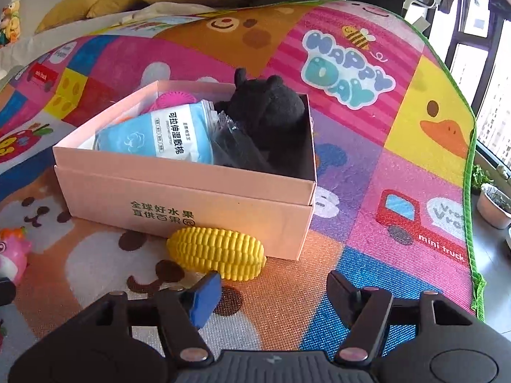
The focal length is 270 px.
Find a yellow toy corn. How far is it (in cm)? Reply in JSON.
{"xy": [217, 253], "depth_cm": 16.0}
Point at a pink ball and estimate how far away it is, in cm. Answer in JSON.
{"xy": [170, 99], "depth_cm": 25.5}
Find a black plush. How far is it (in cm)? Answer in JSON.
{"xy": [266, 112], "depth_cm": 22.9}
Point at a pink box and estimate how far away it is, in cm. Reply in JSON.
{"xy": [183, 202], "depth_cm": 16.6}
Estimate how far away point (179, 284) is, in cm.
16.2
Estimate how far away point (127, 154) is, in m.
0.148
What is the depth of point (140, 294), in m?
0.151
